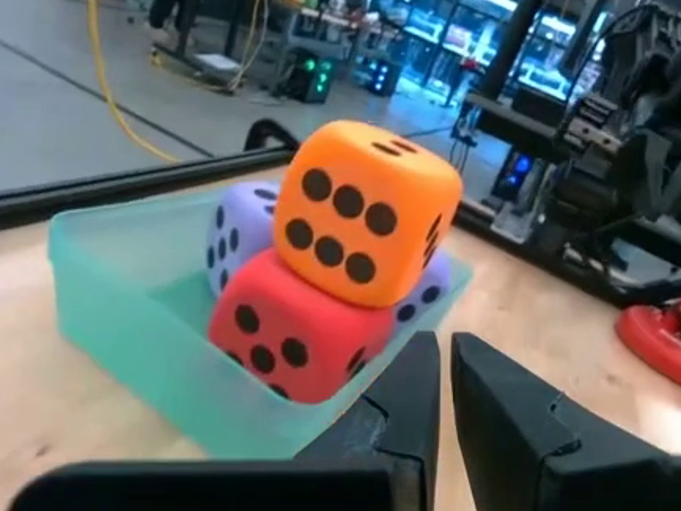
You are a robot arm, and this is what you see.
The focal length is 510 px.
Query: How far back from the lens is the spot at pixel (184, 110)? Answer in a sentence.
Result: The spot at pixel (184, 110) is at a depth of 3533 mm.
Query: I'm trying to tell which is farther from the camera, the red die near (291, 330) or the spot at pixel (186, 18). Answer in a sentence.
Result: Out of the red die near (291, 330) and the spot at pixel (186, 18), the one further from the camera is the spot at pixel (186, 18).
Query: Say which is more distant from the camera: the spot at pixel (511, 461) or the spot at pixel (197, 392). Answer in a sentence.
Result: Checking the spot at pixel (511, 461) against the spot at pixel (197, 392), the farther from the camera turns out to be the spot at pixel (197, 392).
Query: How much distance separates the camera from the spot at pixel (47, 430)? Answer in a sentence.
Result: The spot at pixel (47, 430) lies at roughly 256 mm from the camera.
